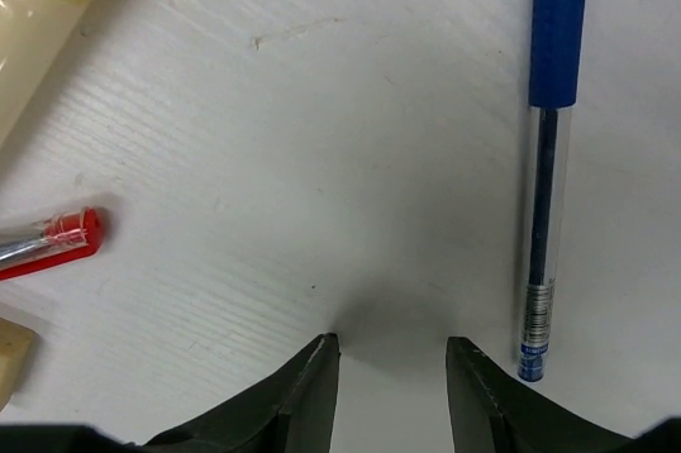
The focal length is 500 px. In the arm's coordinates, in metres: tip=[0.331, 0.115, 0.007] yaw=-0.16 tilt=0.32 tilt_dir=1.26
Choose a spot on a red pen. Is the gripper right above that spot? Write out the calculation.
Red pen: pixel (70, 237)
Going straight down, the gripper lands at: (390, 339)
Error right in the picture ~ -0.079 m
Error up in the picture ~ 0.041 m
Picture right, in the arm's axes = (cos(yaw), sin(yaw)) = (cos(-0.16), sin(-0.16)) = (0.987, -0.159)
Picture up, in the arm's axes = (-sin(yaw), cos(yaw)) = (0.159, 0.987)
Move = error right * picture right + error up * picture up = -0.079 * (0.987, -0.159) + 0.041 * (0.159, 0.987) = (-0.071, 0.053) m
New position = tip + move = (0.331, 0.115) + (-0.071, 0.053) = (0.260, 0.168) m
Length of the move = sqrt((-0.071)**2 + 0.053**2) = 0.089 m
Lined up (within 0.02 m)? 0.089 >= 0.02, so no
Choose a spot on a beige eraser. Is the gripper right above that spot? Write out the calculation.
Beige eraser: pixel (10, 341)
Going straight down, the gripper lands at: (390, 339)
Error right in the picture ~ -0.108 m
Error up in the picture ~ 0.009 m
Picture right, in the arm's axes = (cos(yaw), sin(yaw)) = (cos(-0.16), sin(-0.16)) = (0.987, -0.159)
Picture up, in the arm's axes = (-sin(yaw), cos(yaw)) = (0.159, 0.987)
Move = error right * picture right + error up * picture up = -0.108 * (0.987, -0.159) + 0.009 * (0.159, 0.987) = (-0.105, 0.026) m
New position = tip + move = (0.331, 0.115) + (-0.105, 0.026) = (0.226, 0.141) m
Length of the move = sqrt((-0.105)**2 + 0.026**2) = 0.108 m
Lined up (within 0.02 m)? 0.108 >= 0.02, so no
